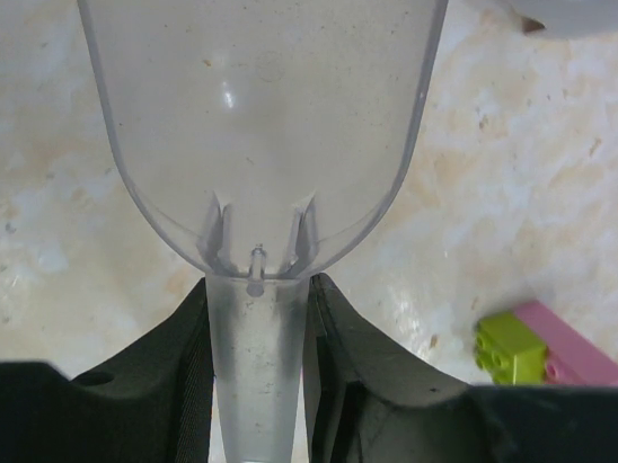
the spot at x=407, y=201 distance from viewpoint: 23.8 centimeters
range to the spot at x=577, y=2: 17.4 centimeters
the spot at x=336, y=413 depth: 7.8 centimeters
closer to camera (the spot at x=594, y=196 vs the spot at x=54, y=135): the spot at x=54, y=135
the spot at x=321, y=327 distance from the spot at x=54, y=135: 13.8 centimeters
